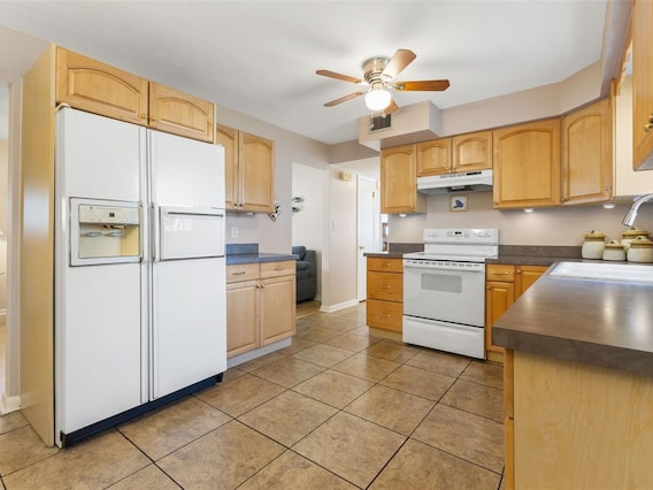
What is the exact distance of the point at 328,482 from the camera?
152 cm

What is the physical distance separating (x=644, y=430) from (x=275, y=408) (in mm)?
1947

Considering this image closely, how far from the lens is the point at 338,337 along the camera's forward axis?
3.66m

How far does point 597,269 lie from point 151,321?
9.15ft

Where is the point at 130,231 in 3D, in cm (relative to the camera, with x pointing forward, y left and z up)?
(208, 120, 8)

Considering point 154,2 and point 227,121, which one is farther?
point 227,121

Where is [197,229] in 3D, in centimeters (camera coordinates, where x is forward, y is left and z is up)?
(233, 89, 11)

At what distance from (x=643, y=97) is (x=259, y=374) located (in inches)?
110

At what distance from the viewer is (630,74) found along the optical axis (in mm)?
2228

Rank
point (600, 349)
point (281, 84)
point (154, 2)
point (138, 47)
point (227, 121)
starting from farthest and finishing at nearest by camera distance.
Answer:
point (227, 121) > point (281, 84) > point (138, 47) > point (154, 2) > point (600, 349)

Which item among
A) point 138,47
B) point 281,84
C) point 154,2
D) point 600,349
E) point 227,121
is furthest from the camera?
point 227,121

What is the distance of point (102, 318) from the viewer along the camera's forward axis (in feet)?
6.18

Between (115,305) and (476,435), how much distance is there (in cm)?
217

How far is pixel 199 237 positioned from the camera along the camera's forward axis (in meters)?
2.34

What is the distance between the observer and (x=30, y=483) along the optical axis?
61.6 inches

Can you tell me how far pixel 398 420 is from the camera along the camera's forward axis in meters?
2.00

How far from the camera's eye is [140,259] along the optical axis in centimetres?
204

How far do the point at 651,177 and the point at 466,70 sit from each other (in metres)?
1.50

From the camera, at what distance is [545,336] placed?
69 cm

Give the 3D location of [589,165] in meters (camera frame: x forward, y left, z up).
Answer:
(2.62, -2.15, 0.65)

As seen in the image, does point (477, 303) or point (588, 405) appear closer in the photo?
point (588, 405)

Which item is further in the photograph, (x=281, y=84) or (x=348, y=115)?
(x=348, y=115)

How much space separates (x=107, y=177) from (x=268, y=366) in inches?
73.6
